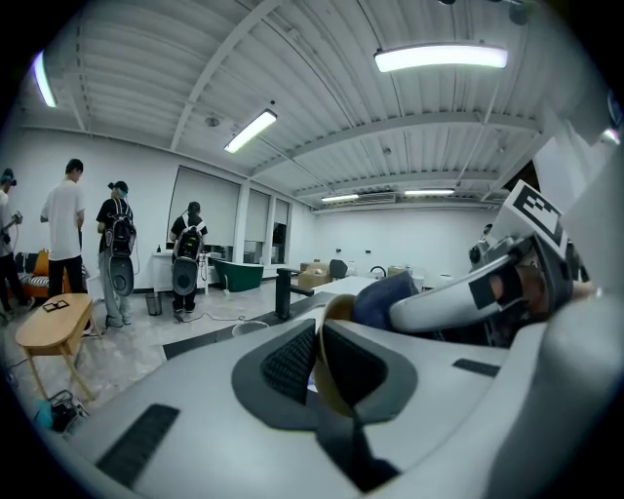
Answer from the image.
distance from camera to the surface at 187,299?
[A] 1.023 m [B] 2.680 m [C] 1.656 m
C
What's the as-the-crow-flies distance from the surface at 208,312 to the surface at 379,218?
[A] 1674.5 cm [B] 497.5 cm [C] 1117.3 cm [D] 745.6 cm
B
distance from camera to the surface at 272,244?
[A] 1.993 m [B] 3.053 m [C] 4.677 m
C
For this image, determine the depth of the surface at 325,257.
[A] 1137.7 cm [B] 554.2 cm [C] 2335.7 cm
B
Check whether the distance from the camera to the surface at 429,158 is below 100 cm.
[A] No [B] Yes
A
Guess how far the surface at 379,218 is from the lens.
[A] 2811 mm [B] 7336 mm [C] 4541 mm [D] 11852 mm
C
